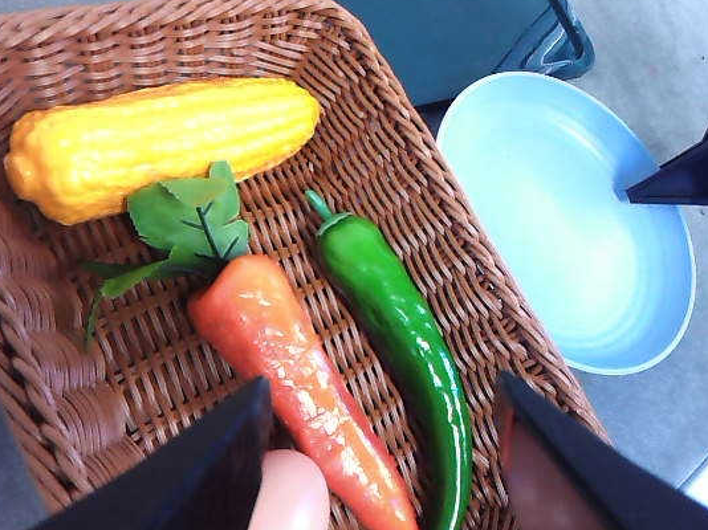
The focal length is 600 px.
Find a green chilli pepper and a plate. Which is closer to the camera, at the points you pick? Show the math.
Green chilli pepper: at (366, 270), depth ≈ 27.3 cm
Plate: at (542, 158), depth ≈ 41.8 cm
Comparison: 27.3 < 41.8
Answer: green chilli pepper
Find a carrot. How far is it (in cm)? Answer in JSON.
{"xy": [251, 314], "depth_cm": 22.9}
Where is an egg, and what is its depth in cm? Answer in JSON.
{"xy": [289, 520], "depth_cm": 20.8}
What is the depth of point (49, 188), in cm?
21.3
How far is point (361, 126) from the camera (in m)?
0.30
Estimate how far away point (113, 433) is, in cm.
21.5
